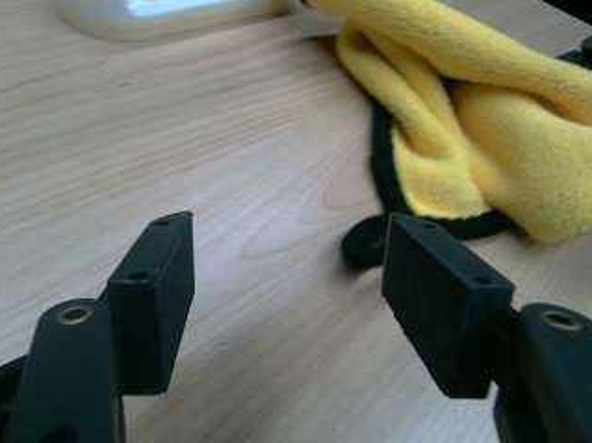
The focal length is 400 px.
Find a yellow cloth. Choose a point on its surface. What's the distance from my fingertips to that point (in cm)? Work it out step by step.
Where the fingertips would meet: at (287, 228), depth: about 11.2 cm
Yellow cloth: at (520, 132), depth: about 18.0 cm
Ahead = object depth - fingertip depth = 18.0 - 11.2 = 6.8 cm
Right of the fingertips: about 11.2 cm
Down from the fingertips: about -4.2 cm
Total distance = sqrt(ahead^2 + right^2 + down^2) = sqrt(6.8^2 + 11.2^2 + (-4.2)^2) = 13.8 cm
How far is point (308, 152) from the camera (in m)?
0.191
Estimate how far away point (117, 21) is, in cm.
20.5
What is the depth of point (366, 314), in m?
0.143
